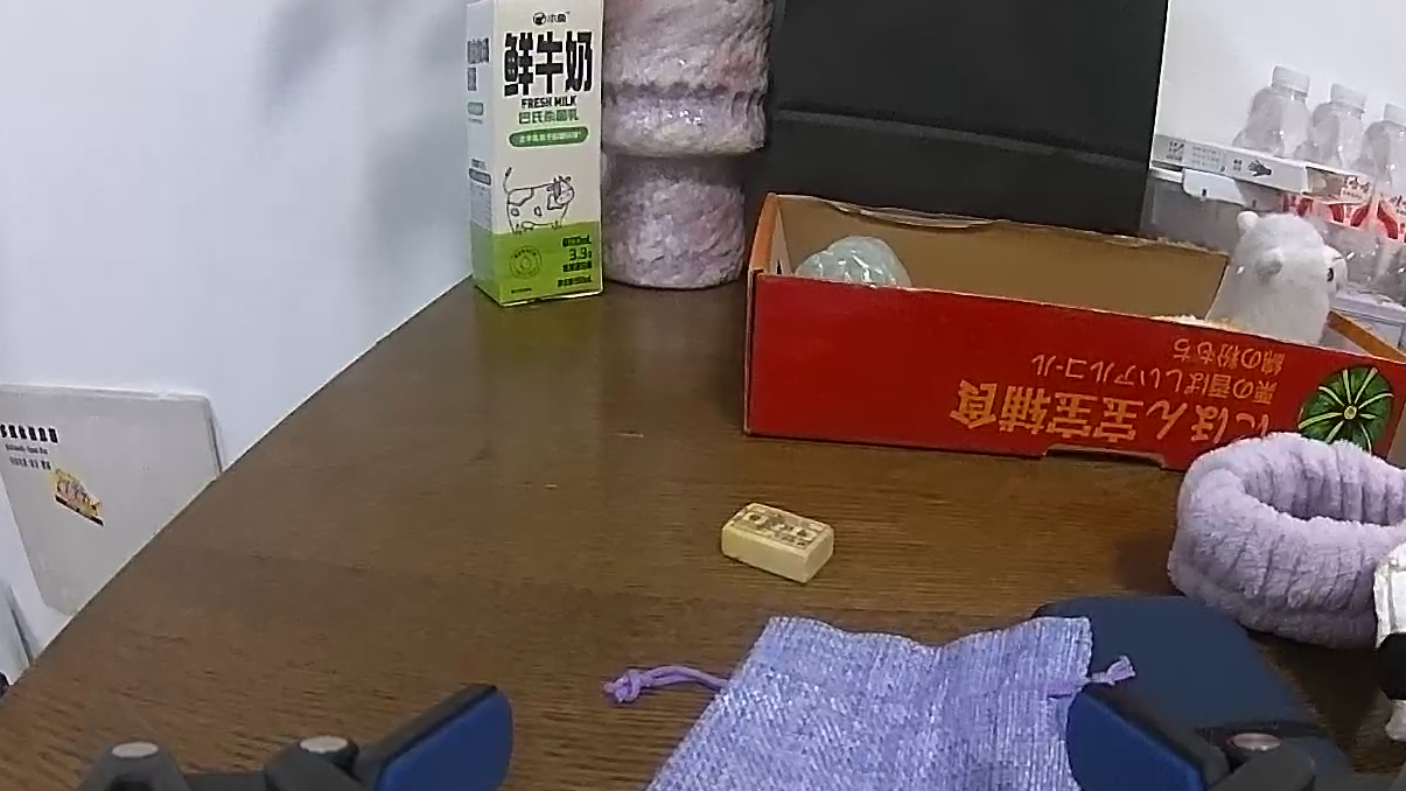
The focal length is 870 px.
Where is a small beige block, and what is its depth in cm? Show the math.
Location: (777, 541)
Edges: (723, 524), (829, 559)
Span in pixels = √((829 - 723)² + (559 - 524)²) = 112 px
True span ≈ 3.6 cm
Depth = focal length · true span / span in pixels = 870 · 3.6 / 112 = 28.0 cm
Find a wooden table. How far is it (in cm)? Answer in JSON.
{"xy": [515, 492], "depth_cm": 31.2}
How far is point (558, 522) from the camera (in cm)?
29.6
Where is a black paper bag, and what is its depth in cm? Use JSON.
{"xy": [970, 37], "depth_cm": 49.8}
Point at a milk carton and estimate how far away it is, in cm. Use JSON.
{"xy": [537, 131], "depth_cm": 48.2}
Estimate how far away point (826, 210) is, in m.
0.536
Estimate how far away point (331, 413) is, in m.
0.362
